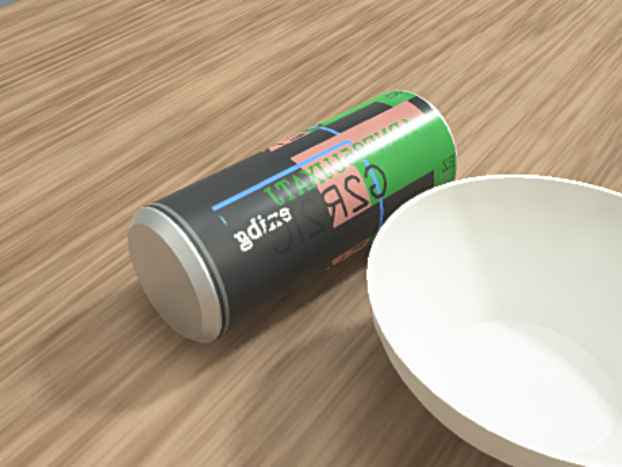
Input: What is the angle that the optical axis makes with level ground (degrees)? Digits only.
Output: 40
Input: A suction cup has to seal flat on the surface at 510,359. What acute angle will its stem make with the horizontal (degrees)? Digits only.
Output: 90
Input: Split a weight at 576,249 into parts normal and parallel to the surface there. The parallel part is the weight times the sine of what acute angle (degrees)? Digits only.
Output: 55
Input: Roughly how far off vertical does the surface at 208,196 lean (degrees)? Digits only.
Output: 89
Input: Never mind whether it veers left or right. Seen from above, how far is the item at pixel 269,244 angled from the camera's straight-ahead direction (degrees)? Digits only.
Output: 44
